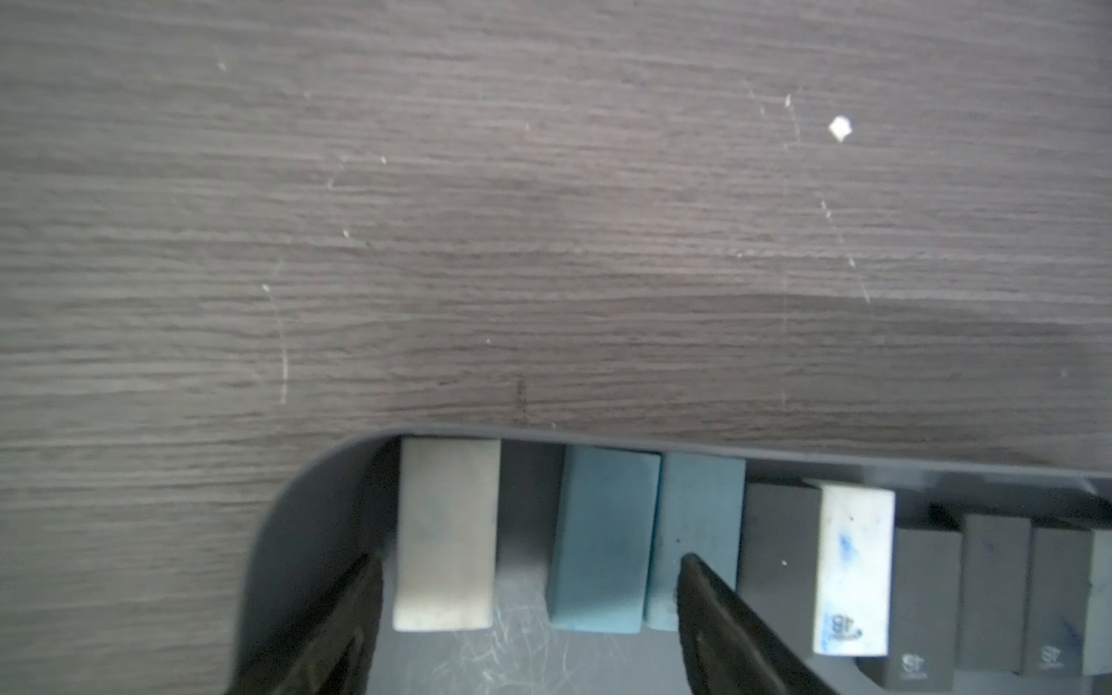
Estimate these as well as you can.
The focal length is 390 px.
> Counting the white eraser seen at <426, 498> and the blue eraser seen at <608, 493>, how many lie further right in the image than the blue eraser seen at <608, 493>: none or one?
None
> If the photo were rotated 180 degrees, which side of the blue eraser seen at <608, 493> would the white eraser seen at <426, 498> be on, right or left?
Right
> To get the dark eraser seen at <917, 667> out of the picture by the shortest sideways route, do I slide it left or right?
Right
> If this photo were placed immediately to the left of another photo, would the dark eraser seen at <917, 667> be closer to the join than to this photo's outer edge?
Yes
